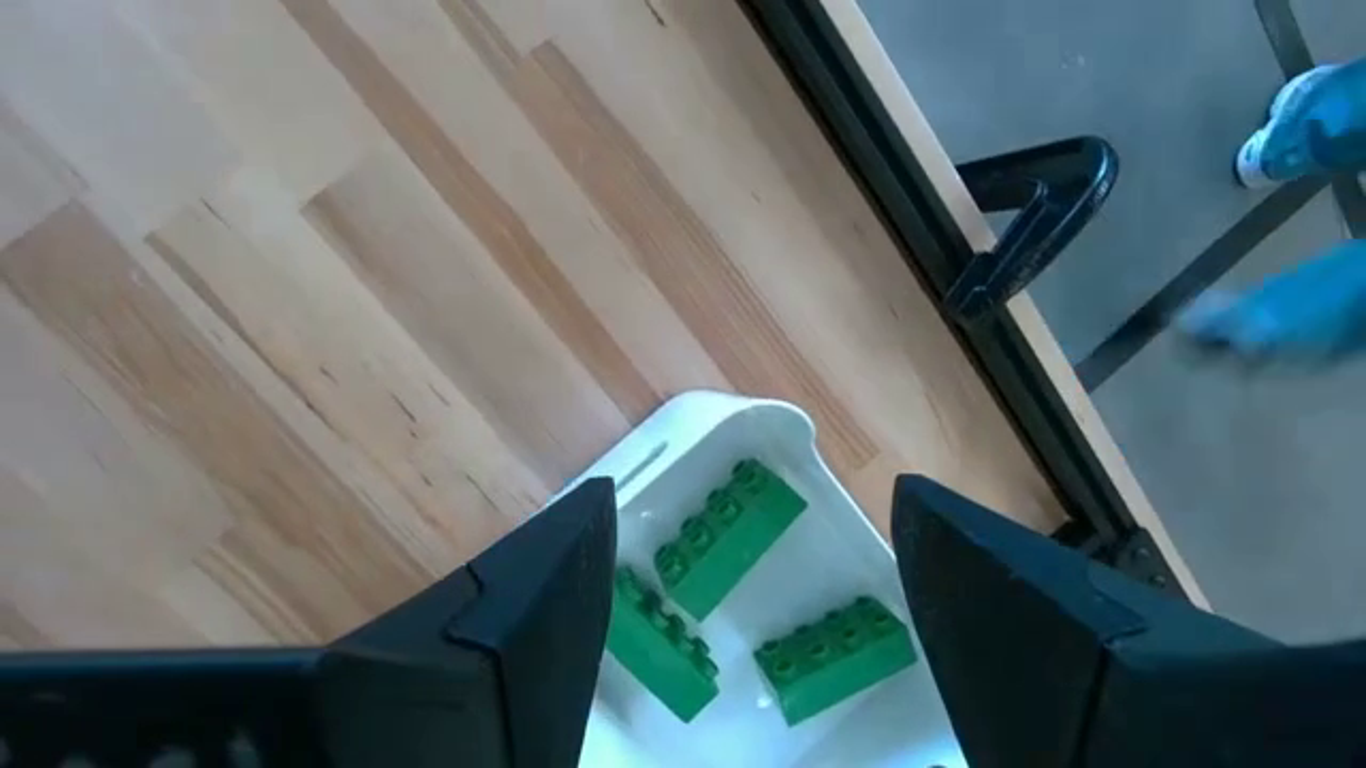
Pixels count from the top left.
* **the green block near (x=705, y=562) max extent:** 2.5 in
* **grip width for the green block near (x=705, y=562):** 1.3 in
